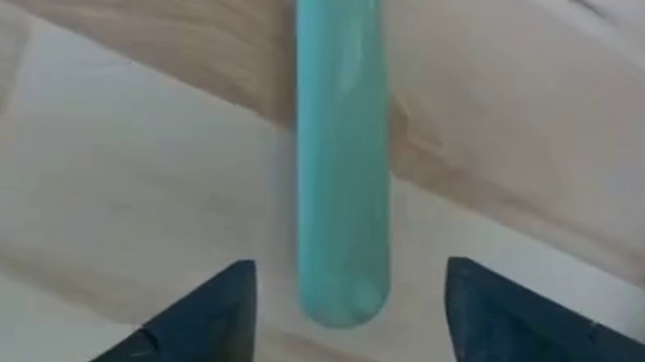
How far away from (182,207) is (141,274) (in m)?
0.02

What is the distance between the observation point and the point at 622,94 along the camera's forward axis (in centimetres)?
12.3

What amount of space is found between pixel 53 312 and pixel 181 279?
0.03 metres

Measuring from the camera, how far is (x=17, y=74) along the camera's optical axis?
0.10 metres

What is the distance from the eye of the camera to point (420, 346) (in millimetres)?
140

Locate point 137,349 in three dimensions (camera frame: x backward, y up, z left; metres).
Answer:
(-0.067, -0.022, 0.024)

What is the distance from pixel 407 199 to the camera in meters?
0.12

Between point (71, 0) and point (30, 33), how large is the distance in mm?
10

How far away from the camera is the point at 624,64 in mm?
121

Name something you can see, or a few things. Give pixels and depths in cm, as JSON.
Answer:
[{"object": "green knife handle", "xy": [337, 118], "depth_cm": 10.6}]

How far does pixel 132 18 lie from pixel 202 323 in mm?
63

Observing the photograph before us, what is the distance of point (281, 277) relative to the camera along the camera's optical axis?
5.03 inches

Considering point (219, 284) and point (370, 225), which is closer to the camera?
point (219, 284)

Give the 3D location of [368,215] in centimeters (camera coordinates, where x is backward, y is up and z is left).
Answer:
(-11.2, -0.7, -1.0)

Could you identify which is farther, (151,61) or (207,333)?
(151,61)

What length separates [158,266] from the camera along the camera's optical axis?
0.400ft

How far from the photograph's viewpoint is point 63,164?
11.2 cm

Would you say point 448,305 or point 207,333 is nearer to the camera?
point 207,333
